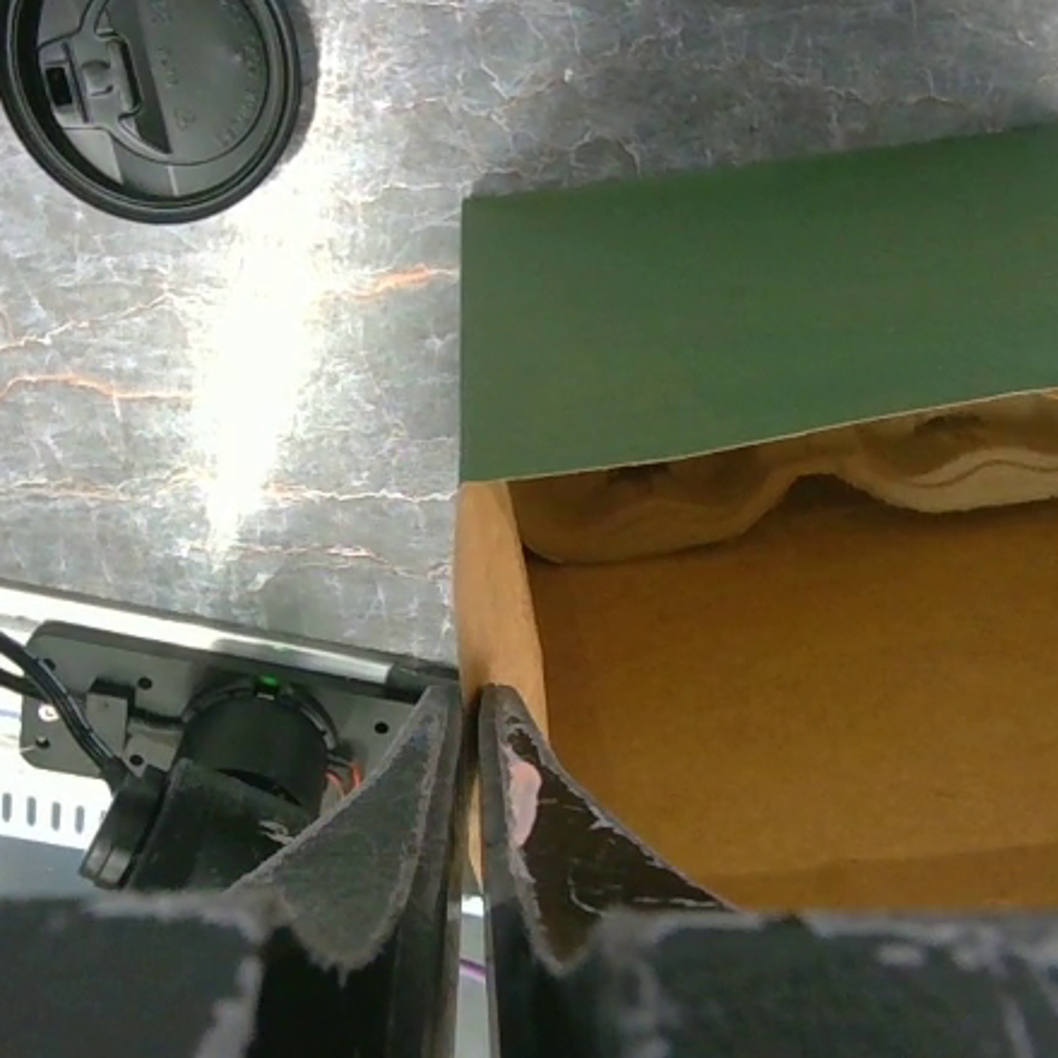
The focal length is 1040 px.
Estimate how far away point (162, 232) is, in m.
0.364
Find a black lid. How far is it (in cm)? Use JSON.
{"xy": [150, 90], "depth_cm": 33.3}
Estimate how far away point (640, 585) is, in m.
0.344
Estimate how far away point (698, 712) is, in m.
0.274
